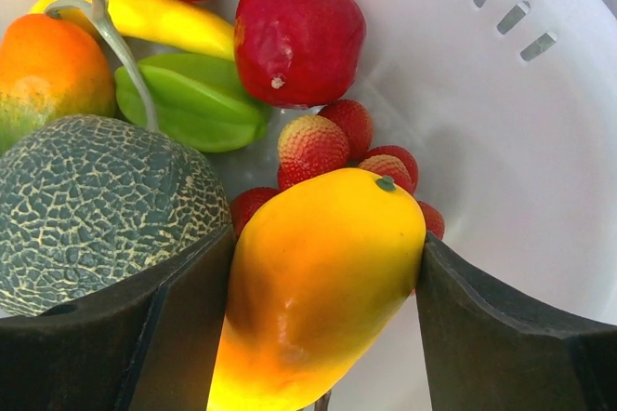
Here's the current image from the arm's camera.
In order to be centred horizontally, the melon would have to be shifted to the right.
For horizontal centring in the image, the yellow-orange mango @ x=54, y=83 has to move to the right.
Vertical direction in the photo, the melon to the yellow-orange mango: up.
